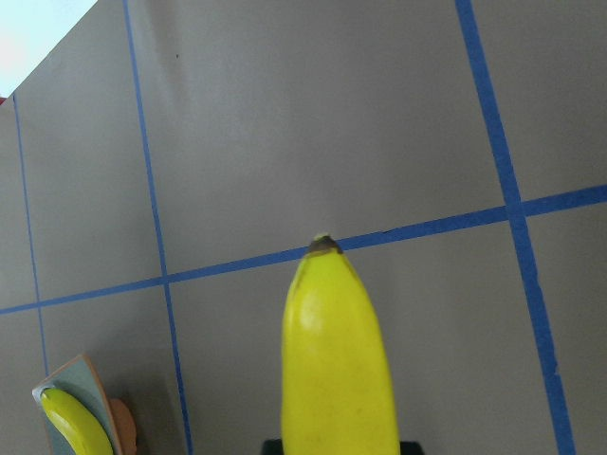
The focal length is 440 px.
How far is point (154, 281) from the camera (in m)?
0.545
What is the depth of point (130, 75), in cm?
55.9
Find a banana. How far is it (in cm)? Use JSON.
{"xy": [338, 411], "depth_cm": 13.4}
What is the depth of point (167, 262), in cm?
52.6
